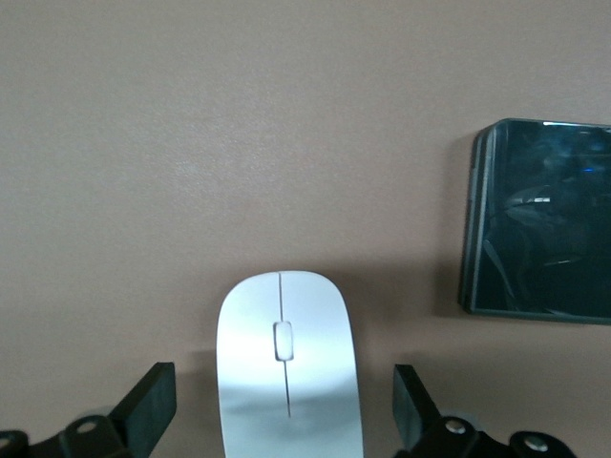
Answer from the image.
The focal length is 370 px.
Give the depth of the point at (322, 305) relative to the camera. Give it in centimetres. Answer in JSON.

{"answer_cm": 14.8}

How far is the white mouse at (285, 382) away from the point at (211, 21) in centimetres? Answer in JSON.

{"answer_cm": 15.4}

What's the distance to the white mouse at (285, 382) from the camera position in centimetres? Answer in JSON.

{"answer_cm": 14.3}

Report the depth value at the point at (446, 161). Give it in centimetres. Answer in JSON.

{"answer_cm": 16.1}

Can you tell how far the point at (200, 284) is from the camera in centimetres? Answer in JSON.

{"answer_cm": 16.6}

